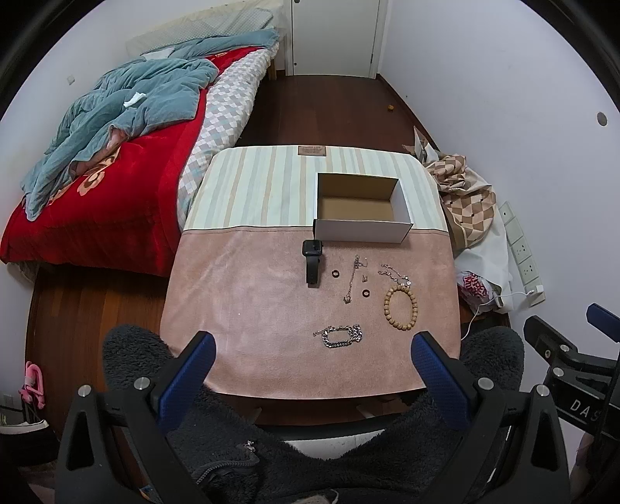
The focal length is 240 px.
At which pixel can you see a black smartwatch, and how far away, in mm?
(312, 261), 396 mm

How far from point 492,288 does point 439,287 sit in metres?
0.488

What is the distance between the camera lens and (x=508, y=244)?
0.751 metres

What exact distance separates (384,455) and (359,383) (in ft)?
0.437

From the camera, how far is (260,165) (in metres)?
0.560

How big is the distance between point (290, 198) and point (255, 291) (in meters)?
0.224

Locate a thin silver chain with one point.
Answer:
(351, 279)

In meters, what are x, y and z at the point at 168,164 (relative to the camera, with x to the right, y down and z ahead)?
(-0.367, -0.251, 0.488)

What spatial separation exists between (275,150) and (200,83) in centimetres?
53.8

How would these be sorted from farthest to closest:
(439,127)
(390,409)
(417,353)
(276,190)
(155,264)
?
(439,127), (390,409), (155,264), (276,190), (417,353)

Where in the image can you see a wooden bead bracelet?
(401, 308)

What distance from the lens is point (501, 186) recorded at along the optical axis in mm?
762

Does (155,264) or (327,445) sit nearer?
(327,445)

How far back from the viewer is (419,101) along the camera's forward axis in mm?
1306

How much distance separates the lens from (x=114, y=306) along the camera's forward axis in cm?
81.3

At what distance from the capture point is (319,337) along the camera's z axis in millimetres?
383

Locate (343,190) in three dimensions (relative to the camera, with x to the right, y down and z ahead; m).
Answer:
(0.067, -0.157, 0.497)

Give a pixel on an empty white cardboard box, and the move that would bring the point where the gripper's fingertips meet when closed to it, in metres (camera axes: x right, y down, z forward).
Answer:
(362, 230), offset (0.093, -0.096, 0.297)

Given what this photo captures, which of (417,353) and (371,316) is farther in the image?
(371,316)

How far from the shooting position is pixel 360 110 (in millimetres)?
1530

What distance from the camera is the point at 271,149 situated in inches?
23.19

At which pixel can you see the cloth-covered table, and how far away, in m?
[248,310], 0.399 m

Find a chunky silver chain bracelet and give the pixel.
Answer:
(340,336)
